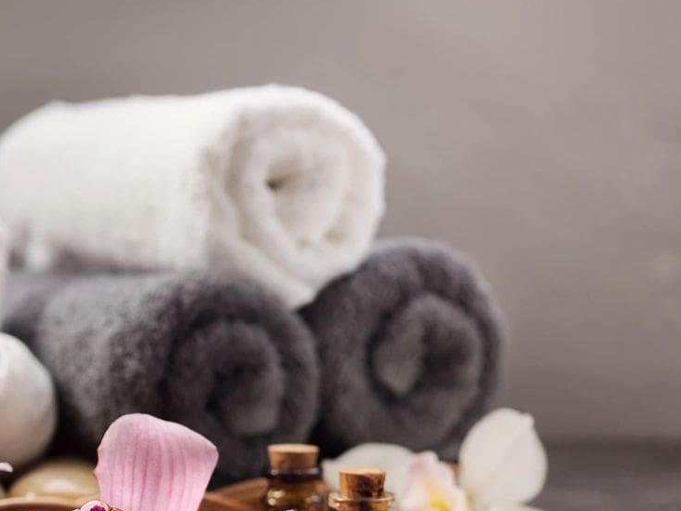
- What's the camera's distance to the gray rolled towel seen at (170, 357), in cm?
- Close to 68.1 centimeters.
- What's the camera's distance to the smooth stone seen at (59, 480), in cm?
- Close to 68.4 centimeters.
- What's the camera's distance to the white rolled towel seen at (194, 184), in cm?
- Close to 69.3 centimeters.
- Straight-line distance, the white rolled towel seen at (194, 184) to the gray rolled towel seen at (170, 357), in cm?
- Just about 7.1 centimeters.
